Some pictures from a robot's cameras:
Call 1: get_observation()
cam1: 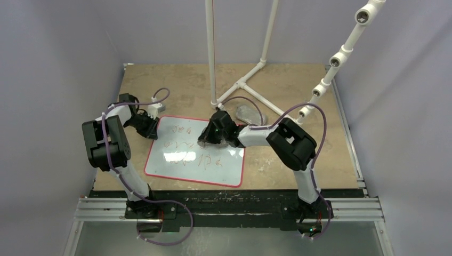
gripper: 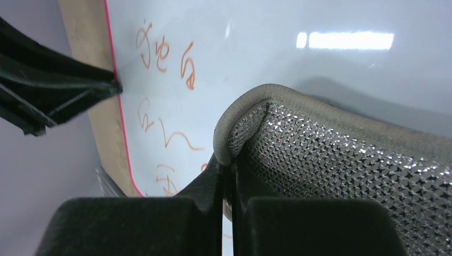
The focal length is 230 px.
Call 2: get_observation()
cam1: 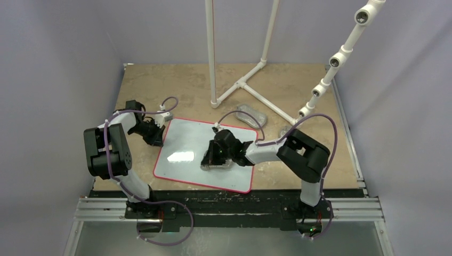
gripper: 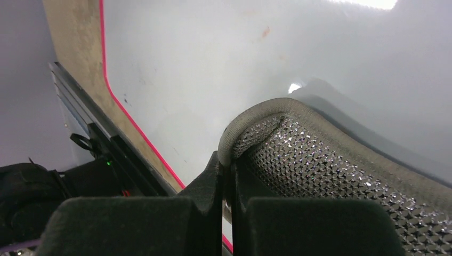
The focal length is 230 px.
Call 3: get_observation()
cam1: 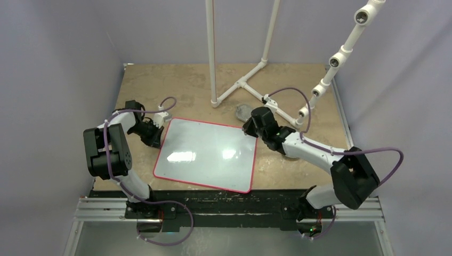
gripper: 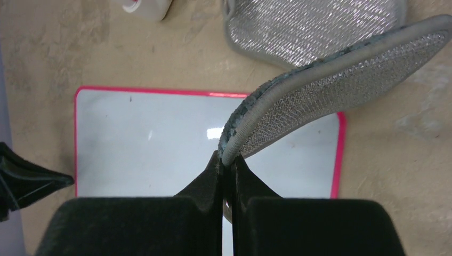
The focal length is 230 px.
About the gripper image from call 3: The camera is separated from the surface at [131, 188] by 34.2 cm.
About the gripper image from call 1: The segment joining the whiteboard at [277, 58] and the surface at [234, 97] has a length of 4.1 cm.
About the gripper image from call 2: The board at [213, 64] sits 14.3 cm from the camera.
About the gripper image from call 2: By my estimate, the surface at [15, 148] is 50.3 cm from the camera.
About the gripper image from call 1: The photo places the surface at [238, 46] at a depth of 13.4 cm.
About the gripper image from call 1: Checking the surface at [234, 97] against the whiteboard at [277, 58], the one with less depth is the whiteboard at [277, 58].
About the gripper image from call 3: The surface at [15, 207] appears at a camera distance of 34.7 cm.
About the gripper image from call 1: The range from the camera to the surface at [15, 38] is 20.6 cm.
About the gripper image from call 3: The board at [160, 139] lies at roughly 30.8 cm from the camera.
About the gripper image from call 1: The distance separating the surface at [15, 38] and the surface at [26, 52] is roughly 1.3 cm.
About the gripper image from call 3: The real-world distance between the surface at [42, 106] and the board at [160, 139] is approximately 32.5 cm.
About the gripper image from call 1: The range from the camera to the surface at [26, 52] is 21.5 cm.
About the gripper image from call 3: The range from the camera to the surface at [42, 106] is 45.6 cm.
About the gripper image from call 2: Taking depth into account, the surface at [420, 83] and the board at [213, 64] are 10.3 cm apart.
